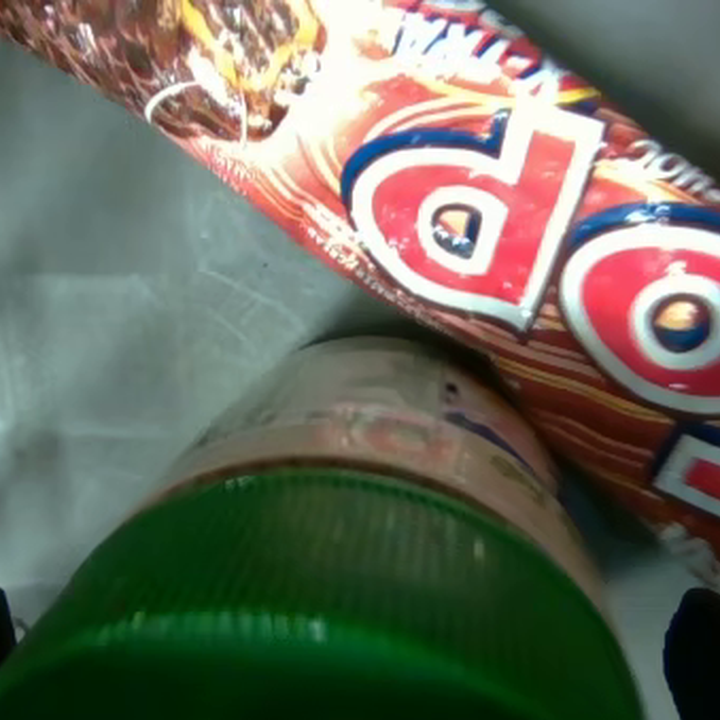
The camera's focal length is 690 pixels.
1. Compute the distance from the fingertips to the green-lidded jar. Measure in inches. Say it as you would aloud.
Two inches.
